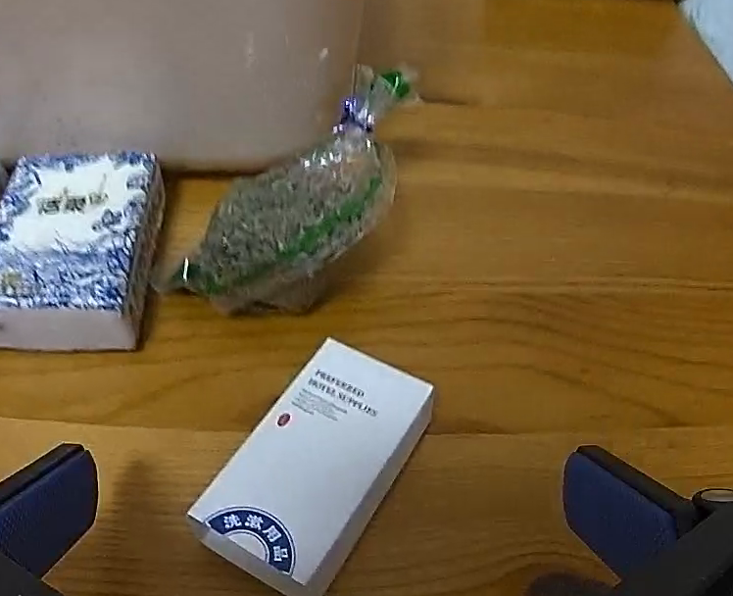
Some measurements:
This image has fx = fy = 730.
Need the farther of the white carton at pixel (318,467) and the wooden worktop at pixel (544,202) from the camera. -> the wooden worktop
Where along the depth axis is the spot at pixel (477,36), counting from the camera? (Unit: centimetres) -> 32 centimeters
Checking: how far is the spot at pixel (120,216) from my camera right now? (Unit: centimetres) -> 20 centimeters
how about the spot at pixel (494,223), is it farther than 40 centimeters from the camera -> nope
